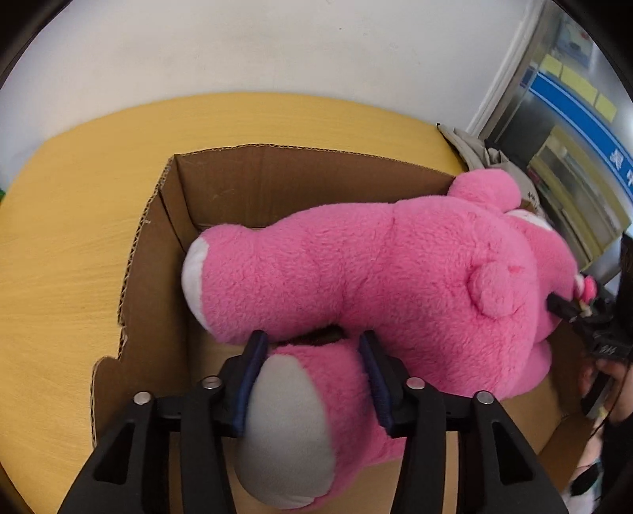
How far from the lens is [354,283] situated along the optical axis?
0.132 metres

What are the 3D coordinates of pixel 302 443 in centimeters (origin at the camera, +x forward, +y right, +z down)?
(6.8, -0.3, 6.0)

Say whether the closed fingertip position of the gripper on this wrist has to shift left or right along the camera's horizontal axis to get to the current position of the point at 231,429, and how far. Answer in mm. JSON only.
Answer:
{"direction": "left", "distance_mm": 26}

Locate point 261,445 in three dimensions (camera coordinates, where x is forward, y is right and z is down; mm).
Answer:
(67, -18, 61)

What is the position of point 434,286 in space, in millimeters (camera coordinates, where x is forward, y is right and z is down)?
(113, 63, 8)

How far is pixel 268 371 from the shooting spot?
3.59 inches

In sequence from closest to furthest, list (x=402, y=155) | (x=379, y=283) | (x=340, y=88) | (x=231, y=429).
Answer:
1. (x=231, y=429)
2. (x=379, y=283)
3. (x=402, y=155)
4. (x=340, y=88)

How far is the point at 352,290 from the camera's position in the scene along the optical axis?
0.133 m

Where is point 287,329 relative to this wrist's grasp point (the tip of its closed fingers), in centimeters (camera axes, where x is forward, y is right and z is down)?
(0.3, -1.4, -0.1)

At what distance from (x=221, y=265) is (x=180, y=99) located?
530 mm

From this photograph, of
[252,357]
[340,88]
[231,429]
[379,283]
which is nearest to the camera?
[231,429]

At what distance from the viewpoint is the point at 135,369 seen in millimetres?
81

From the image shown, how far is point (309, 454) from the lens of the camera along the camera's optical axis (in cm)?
6.7

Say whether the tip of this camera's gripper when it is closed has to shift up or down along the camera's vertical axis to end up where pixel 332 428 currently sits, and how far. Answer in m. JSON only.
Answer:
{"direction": "down", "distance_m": 0.022}

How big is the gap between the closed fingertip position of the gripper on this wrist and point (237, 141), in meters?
0.306

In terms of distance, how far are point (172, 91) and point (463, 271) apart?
60.4 cm

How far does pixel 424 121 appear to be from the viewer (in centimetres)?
58.4

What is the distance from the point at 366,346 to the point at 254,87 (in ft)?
1.855

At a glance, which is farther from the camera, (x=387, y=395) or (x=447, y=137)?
(x=447, y=137)

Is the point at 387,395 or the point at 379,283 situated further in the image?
the point at 379,283

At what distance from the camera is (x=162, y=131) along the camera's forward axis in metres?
0.304

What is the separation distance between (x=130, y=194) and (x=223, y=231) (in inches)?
7.95

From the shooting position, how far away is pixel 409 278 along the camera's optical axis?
0.119m

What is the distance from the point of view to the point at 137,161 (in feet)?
0.839

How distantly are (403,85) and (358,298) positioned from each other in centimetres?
64.8

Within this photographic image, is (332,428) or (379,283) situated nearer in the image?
(332,428)

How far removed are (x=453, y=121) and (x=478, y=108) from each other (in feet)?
0.418
